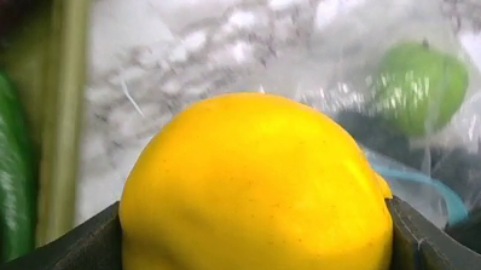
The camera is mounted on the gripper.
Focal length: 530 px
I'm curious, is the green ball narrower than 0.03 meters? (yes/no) No
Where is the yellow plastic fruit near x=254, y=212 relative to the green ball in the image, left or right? Left
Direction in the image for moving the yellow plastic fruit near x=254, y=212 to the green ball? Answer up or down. Up
